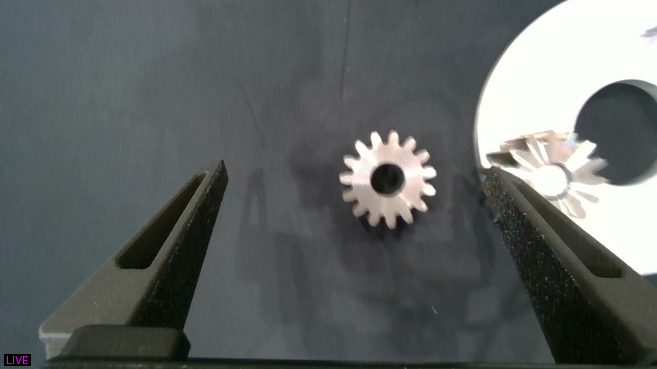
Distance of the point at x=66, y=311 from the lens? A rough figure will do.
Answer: 7 centimetres
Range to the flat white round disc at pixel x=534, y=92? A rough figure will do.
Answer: 16 centimetres
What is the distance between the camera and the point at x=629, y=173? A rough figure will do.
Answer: 17 centimetres
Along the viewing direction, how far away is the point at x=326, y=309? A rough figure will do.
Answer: 18 centimetres
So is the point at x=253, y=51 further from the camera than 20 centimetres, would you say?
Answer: no
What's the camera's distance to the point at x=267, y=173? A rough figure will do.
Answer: 17 centimetres
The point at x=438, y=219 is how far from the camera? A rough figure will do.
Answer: 17 centimetres
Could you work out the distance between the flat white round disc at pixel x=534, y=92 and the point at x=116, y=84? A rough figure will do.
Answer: 21 centimetres
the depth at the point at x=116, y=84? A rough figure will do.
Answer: 17 centimetres
